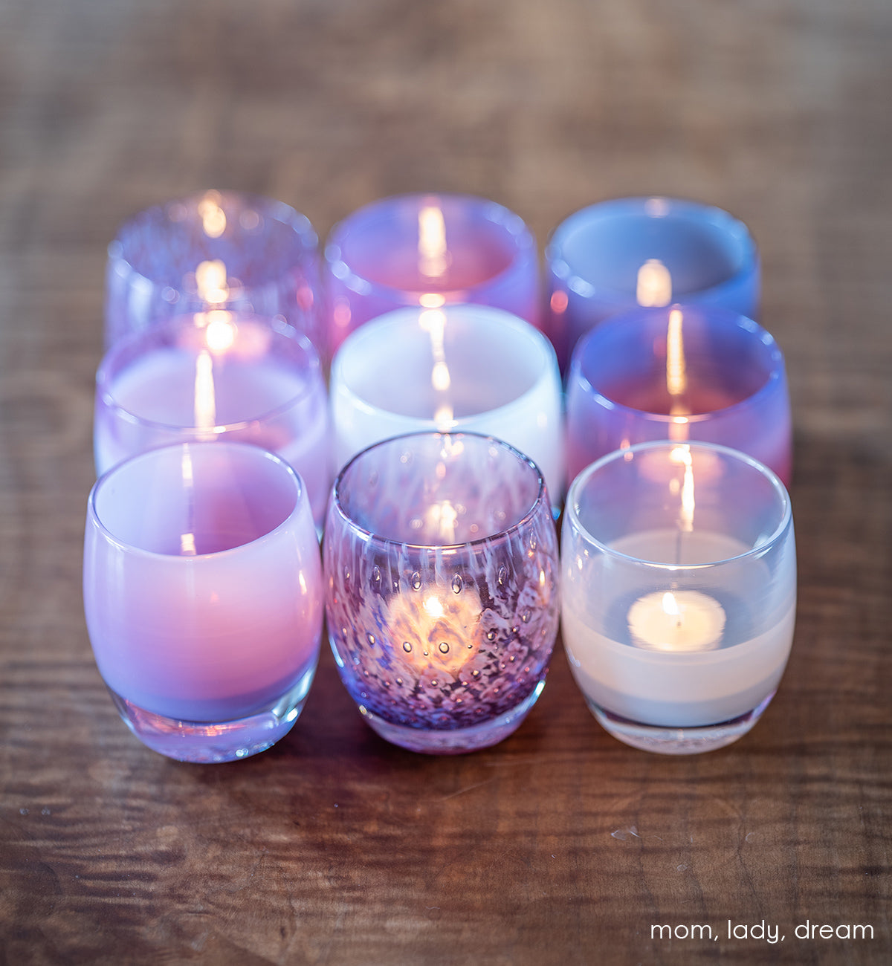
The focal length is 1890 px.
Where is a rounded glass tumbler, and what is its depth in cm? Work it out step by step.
Pixel: (203, 596)
Edge pixels: (192, 445), (218, 759)
Span in the image = sqrt((218 - 192)^2 + (759 - 445)^2) = 315 px
Actual span ≈ 10.2 cm
Distance from the camera = focal length * actual span / span in the image = 1890 * 10.2 / 315 = 61.2 cm
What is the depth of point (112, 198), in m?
0.987
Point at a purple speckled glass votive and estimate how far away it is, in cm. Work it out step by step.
Pixel: (443, 589)
Edge pixels: (437, 433), (448, 752)
Span in the image = sqrt((448 - 437)^2 + (752 - 433)^2) = 319 px
Actual span ≈ 10.4 cm
Distance from the camera = focal length * actual span / span in the image = 1890 * 10.4 / 319 = 61.6 cm
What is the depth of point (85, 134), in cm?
105.7
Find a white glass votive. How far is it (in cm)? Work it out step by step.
Pixel: (678, 592)
Edge pixels: (678, 444), (678, 752)
Span in the image = 752 - 444 = 308 px
Actual span ≈ 10.0 cm
Distance from the camera = focal length * actual span / span in the image = 1890 * 10.0 / 308 = 61.4 cm
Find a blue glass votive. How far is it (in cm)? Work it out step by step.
Pixel: (644, 263)
Edge pixels: (548, 280), (755, 245)
Span in the image = sqrt((755 - 548)^2 + (280 - 245)^2) = 210 px
Actual span ≈ 9.1 cm
Distance from the camera = focal length * actual span / span in the image = 1890 * 9.1 / 210 = 81.9 cm
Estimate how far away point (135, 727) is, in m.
0.633
